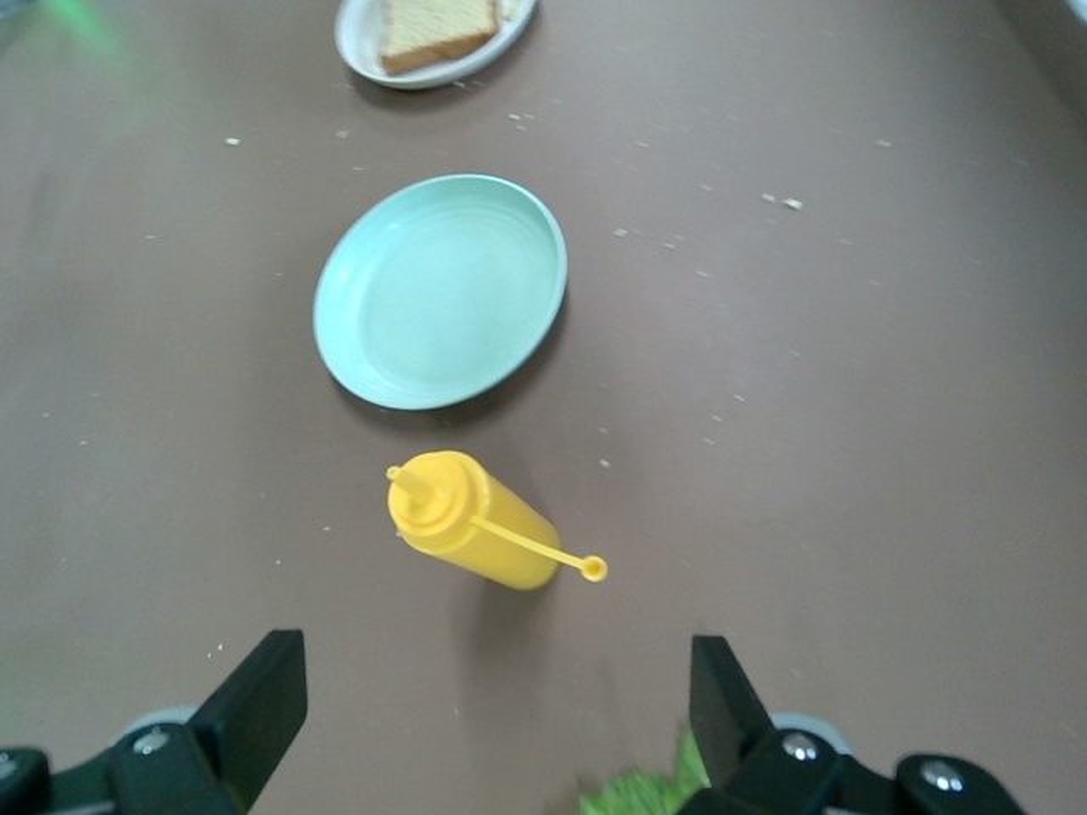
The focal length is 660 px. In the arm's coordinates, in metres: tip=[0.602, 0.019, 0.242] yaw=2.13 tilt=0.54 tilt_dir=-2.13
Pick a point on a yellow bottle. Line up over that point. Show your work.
Yellow bottle: pixel (474, 520)
Spot straight below the gripper: (634, 654)
Error right in the picture: about -0.047 m
Error up in the picture: about 0.055 m
Picture right, in the arm's axes = (cos(yaw), sin(yaw)) = (cos(2.13), sin(2.13)) = (-0.531, 0.848)
Picture up, in the arm's axes = (-sin(yaw), cos(yaw)) = (-0.848, -0.531)
Move = error right * picture right + error up * picture up = -0.047 * (-0.531, 0.848) + 0.055 * (-0.848, -0.531) = (-0.022, -0.069) m
New position = tip + move = (0.602, 0.019) + (-0.022, -0.069) = (0.580, -0.050) m
Distance to move = sqrt((-0.022)^2 + (-0.069)^2) = 0.072 m
Lined up already (within 0.02 m)? 0.072 >= 0.02, so no
